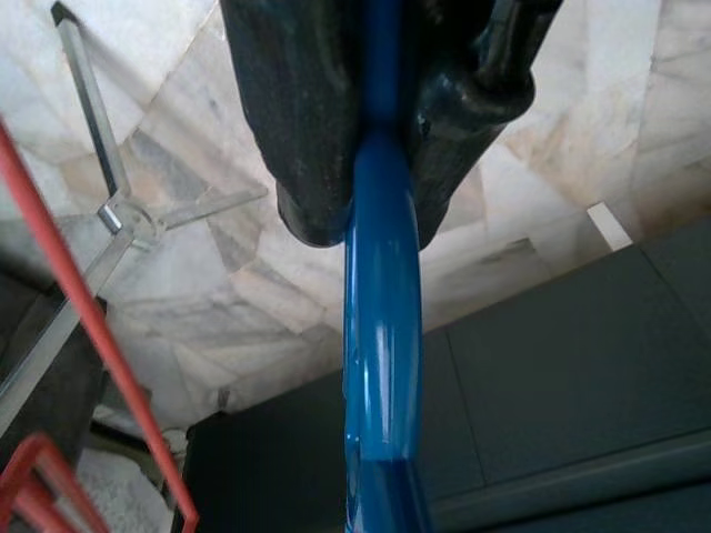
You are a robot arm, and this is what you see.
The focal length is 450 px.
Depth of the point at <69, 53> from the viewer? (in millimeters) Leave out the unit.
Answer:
648
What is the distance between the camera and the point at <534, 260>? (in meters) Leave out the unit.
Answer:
1.135
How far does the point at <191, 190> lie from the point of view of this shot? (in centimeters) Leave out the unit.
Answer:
87.4
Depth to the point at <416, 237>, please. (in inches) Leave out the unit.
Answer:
2.4
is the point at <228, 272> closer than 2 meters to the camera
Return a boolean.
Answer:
true
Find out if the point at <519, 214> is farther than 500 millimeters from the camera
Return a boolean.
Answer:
true
